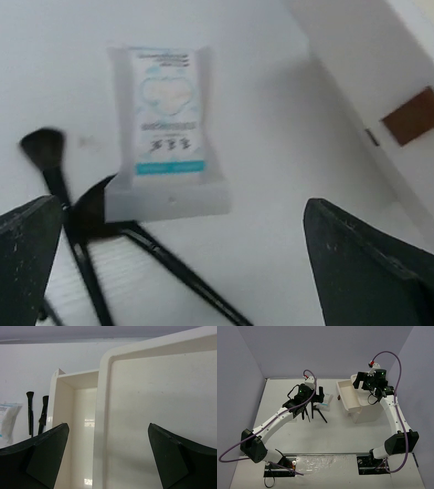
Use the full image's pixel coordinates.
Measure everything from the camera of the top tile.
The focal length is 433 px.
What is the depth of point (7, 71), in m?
0.41
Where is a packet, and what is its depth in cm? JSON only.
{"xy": [163, 121], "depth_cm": 37.5}
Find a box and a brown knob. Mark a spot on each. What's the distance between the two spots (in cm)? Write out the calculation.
Box: at (369, 26), depth ≈ 24.1 cm
Brown knob: at (415, 115), depth ≈ 24.1 cm
Difference across the image ≈ 5.7 cm
Depth difference = 24.1 − 24.1 = 0.0 cm
Distance = √(difference across the image² + depth difference²) = √(5.7² + 0.0²) = 5.7 cm
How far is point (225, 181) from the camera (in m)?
0.40
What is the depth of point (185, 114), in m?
0.38
